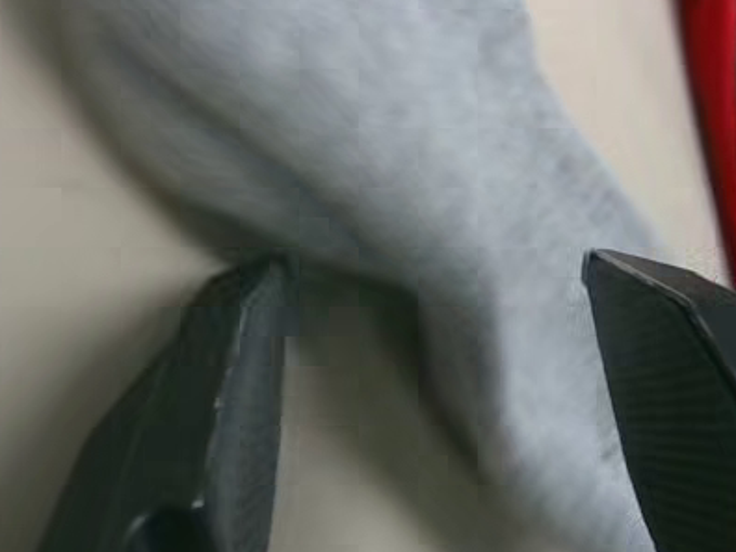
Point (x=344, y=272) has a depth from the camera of ninety-five millimetres.
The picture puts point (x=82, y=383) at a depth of seventy-five millimetres.
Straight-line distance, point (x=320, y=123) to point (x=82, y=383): thirty-seven millimetres.
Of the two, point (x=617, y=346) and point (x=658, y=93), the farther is point (x=658, y=93).
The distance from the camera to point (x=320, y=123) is eighty-one millimetres.
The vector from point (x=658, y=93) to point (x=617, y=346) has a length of one hundred seventy-eight millimetres.
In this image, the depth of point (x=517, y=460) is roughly one hundred four millimetres.
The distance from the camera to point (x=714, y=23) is two hundred seventy-two millimetres.
